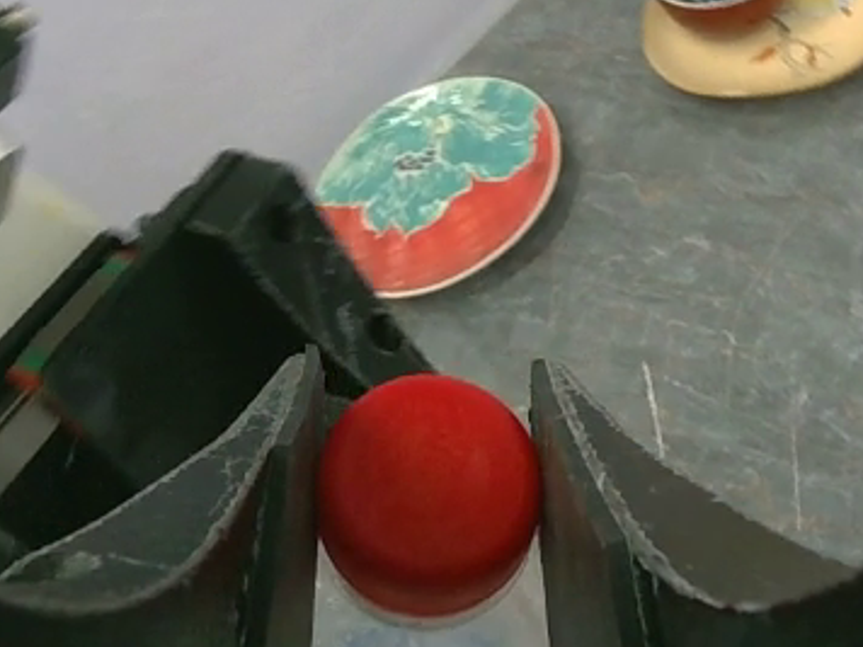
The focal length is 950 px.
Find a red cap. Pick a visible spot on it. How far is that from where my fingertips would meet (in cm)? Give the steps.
Where the fingertips would meet: at (434, 384), depth: about 14.9 cm
Red cap: at (427, 481), depth: about 12.7 cm
Ahead = object depth - fingertip depth = 12.7 - 14.9 = -2.2 cm
Right of the fingertips: about -0.1 cm
Down from the fingertips: about 1.0 cm
Total distance = sqrt(ahead^2 + right^2 + down^2) = sqrt((-2.2)^2 + (-0.1)^2 + 1.0^2) = 2.4 cm
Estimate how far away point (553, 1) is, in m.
0.858
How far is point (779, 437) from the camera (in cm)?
55.1
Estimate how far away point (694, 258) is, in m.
0.644
